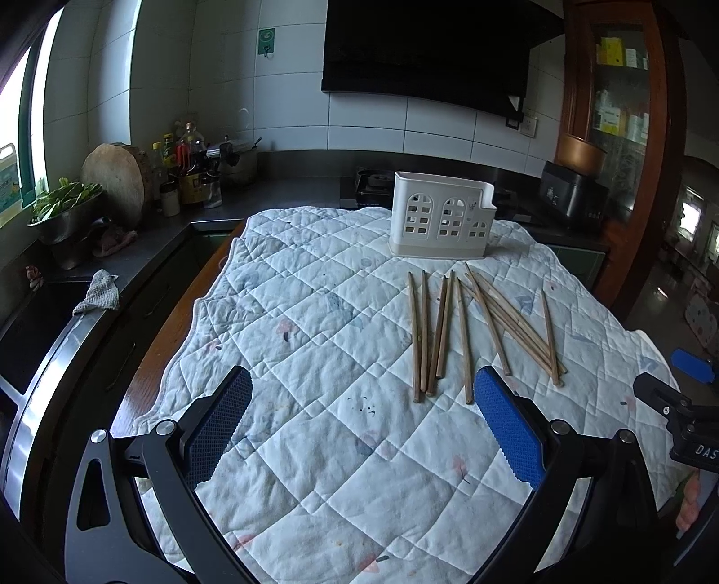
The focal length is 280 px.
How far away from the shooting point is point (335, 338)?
1.049 ft

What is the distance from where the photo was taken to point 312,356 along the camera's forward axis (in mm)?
293

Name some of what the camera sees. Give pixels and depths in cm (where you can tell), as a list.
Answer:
- white slotted utensil holder [441, 221]: 45.9 cm
- round chopping board [115, 179]
- rag [99, 291]
- white quilted cloth [315, 360]: 29.0 cm

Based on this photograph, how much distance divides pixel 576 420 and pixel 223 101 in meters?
1.446

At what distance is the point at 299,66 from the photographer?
842 millimetres

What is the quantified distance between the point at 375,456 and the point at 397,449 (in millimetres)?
21

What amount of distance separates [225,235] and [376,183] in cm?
51.7

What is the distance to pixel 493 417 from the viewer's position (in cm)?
8.8

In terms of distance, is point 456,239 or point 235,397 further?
point 456,239

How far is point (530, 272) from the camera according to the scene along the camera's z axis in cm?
49.0

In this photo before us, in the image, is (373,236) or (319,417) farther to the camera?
(373,236)

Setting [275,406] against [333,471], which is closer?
[333,471]

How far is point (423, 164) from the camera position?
3.658 feet

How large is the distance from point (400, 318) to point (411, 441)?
0.553 ft

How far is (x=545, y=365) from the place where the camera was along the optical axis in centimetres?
28.4

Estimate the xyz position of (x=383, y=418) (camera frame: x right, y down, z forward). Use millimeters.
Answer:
(19, 117, 235)

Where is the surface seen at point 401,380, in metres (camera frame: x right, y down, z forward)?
(0.040, 0.093, 0.274)

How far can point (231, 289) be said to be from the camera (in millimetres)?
388
